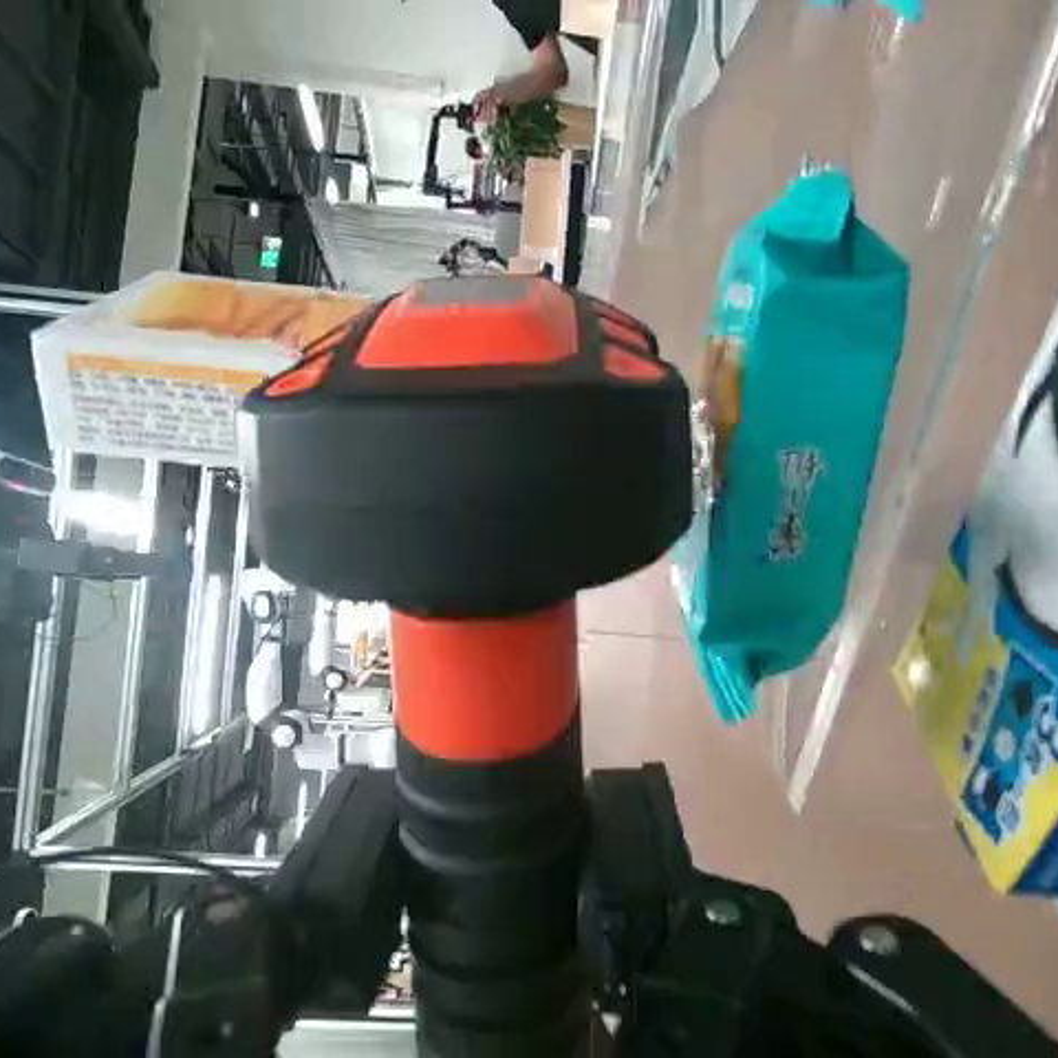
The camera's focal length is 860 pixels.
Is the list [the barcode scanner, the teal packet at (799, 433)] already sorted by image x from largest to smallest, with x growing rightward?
no
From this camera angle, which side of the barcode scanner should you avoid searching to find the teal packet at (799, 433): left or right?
left
